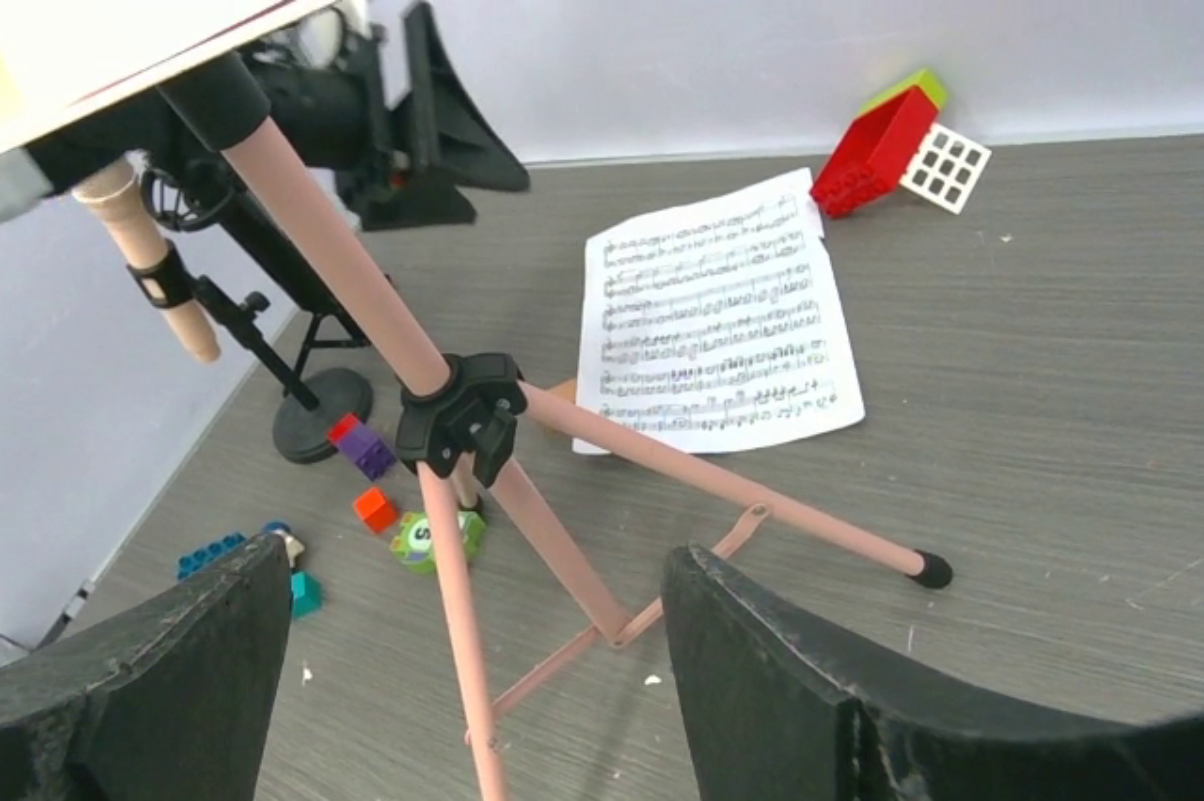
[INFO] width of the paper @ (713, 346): 8.2 inches
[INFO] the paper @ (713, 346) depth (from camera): 25.9 inches
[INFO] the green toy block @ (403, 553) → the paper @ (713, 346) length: 11.8 inches
